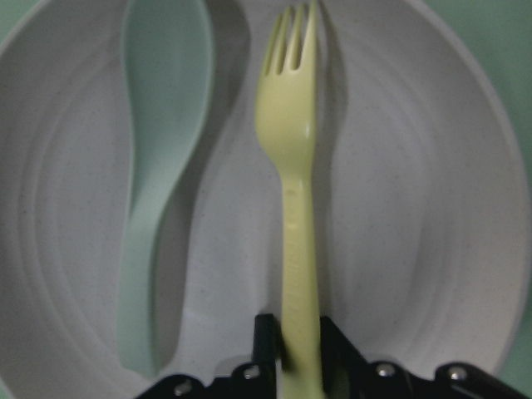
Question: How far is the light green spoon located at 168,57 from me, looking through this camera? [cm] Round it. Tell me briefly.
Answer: I'd say 14 centimetres.

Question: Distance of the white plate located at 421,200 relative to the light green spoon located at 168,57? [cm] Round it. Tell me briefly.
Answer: approx 11 centimetres

